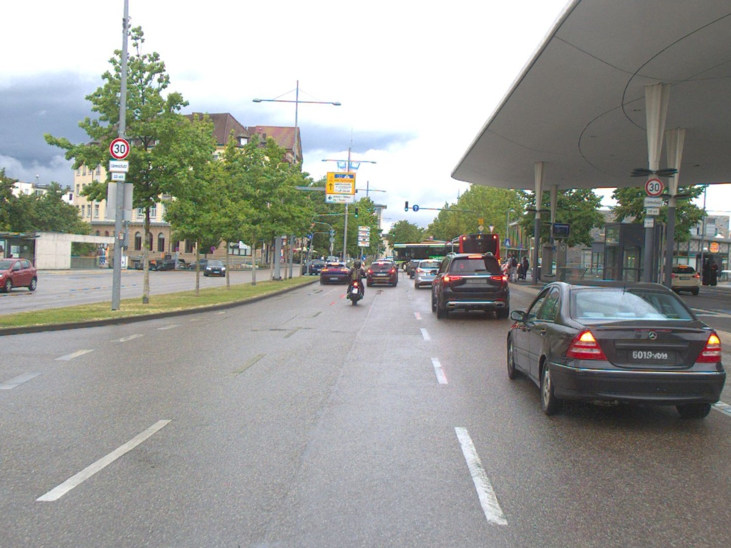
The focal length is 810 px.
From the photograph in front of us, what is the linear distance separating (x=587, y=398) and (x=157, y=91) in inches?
862

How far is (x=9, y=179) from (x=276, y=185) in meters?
41.7

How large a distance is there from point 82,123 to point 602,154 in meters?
28.8

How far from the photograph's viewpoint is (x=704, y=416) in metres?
8.32

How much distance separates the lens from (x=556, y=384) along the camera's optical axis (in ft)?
28.0

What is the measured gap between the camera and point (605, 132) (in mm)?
37294

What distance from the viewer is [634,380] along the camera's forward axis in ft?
24.3

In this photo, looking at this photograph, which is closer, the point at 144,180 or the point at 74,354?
the point at 74,354

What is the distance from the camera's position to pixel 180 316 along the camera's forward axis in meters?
23.8

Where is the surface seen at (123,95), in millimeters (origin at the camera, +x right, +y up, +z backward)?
(-7813, 5482, -25977)

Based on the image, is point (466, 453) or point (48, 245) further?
point (48, 245)

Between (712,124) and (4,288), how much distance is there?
3239 cm

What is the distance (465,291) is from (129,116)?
11.6 meters

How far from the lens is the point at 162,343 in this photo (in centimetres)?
1574

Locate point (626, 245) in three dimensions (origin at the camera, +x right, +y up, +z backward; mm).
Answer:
(12253, 1287, -38281)

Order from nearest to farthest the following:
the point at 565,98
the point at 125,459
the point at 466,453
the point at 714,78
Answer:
the point at 125,459 → the point at 466,453 → the point at 714,78 → the point at 565,98

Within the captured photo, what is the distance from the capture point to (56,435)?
741cm

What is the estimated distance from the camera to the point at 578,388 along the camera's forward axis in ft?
25.3

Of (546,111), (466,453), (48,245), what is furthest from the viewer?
(48,245)

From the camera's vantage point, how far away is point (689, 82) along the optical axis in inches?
1075

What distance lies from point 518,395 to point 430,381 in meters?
1.49

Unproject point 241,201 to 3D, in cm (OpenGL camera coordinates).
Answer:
(-592, 330, -3860)

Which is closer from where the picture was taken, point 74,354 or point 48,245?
point 74,354
